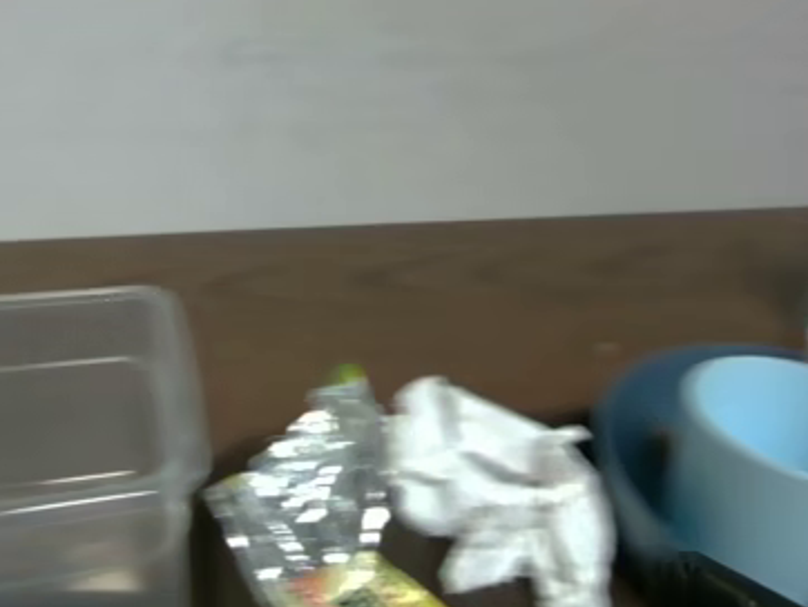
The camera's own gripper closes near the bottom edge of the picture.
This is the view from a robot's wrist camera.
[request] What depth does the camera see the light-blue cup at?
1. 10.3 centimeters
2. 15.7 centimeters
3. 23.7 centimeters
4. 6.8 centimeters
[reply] 3. 23.7 centimeters
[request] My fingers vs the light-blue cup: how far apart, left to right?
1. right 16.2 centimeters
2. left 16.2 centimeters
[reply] 1. right 16.2 centimeters
